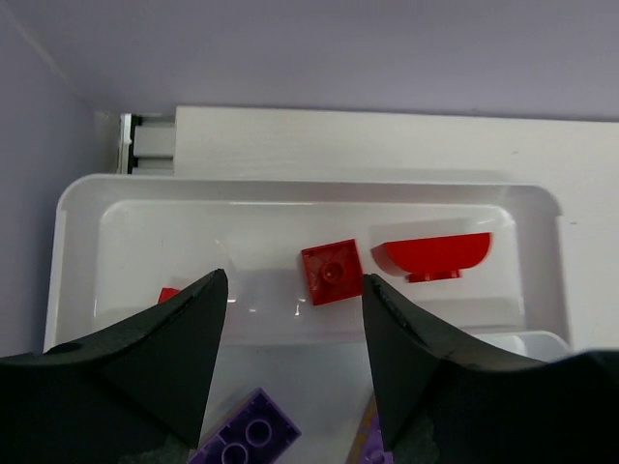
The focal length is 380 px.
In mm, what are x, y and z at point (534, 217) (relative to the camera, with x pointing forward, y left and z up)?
(230, -138, 11)

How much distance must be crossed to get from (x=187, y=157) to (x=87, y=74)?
0.232ft

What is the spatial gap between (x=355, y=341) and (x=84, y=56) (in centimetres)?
21.9

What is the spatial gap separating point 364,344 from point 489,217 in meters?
0.118

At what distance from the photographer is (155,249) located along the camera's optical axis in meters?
0.225

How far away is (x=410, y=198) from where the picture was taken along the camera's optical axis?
0.784 feet

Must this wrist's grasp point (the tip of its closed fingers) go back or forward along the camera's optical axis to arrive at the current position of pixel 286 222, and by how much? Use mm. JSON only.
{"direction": "forward", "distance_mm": 86}

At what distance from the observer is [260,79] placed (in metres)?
0.225

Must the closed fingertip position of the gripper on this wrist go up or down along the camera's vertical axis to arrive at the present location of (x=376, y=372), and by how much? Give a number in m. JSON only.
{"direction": "down", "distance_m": 0.028}

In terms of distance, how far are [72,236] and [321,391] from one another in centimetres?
15.9

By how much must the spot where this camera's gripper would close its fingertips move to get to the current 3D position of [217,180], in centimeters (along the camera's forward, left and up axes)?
(5.5, 4.3, 4.7)

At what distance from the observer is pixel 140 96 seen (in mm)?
238

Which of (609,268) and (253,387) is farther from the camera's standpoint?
(609,268)

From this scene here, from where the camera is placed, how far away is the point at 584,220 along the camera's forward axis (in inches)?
10.18

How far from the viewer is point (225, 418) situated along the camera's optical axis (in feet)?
0.663

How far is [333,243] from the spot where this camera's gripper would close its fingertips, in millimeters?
90

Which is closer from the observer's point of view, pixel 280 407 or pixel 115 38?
pixel 115 38

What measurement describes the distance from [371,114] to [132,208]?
0.167 m

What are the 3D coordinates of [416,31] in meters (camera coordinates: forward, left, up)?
(0.185, -0.053, 0.100)

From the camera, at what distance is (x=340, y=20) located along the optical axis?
0.584ft

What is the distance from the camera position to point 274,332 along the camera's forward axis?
0.222 m

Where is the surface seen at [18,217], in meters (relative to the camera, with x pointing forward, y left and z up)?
(0.177, 0.137, 0.008)

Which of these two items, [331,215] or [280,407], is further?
[331,215]

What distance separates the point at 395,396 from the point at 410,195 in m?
0.157

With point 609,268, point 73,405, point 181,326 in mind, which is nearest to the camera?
point 73,405

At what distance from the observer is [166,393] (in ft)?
0.297

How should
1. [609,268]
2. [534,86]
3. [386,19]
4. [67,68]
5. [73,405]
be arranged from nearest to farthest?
1. [73,405]
2. [386,19]
3. [67,68]
4. [534,86]
5. [609,268]
